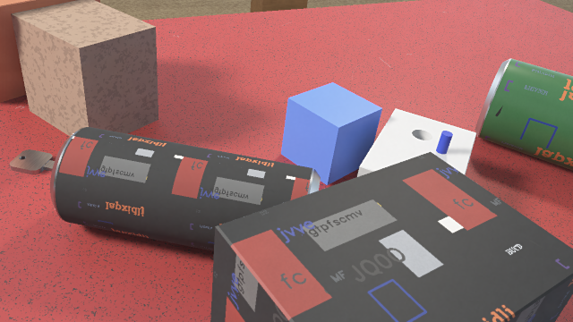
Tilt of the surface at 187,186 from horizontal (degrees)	41 deg
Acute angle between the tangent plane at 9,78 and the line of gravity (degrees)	18 deg
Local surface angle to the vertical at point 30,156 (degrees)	90 deg
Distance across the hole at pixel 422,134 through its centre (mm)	14 mm
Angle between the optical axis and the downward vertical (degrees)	56 deg
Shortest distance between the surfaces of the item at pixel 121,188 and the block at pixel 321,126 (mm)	43 mm
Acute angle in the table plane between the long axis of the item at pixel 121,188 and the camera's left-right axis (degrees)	9 deg
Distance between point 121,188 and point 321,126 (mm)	134 mm
